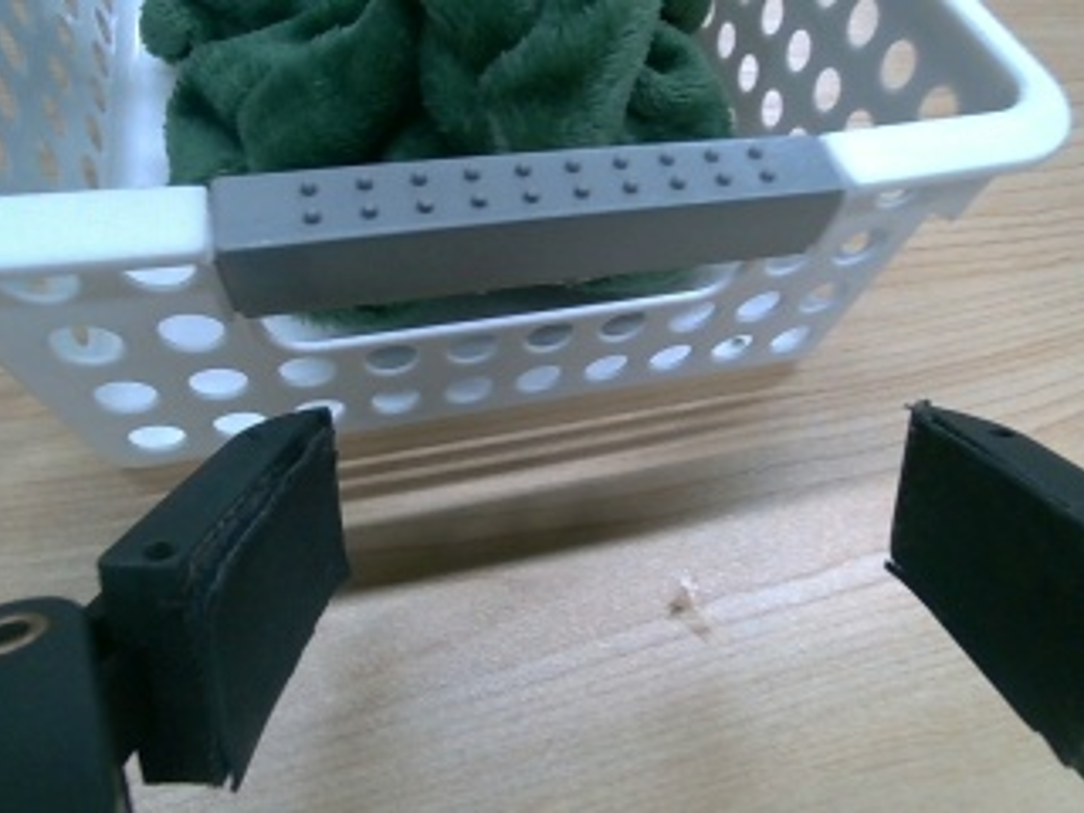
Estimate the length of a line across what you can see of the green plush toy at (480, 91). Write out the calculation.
Real size ≈ 12.4 cm
Edge pixels: (177, 91), (719, 91)
Apparent size = 719 - 177 = 542 px
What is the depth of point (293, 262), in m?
0.085
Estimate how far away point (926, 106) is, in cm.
13.4
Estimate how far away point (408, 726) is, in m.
0.126
